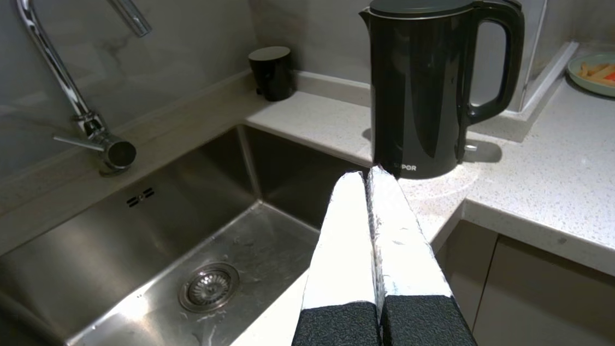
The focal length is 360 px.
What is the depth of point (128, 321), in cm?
64.2
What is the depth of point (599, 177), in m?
0.496
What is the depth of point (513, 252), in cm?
51.4
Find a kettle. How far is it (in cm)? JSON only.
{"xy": [423, 30], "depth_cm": 40.3}
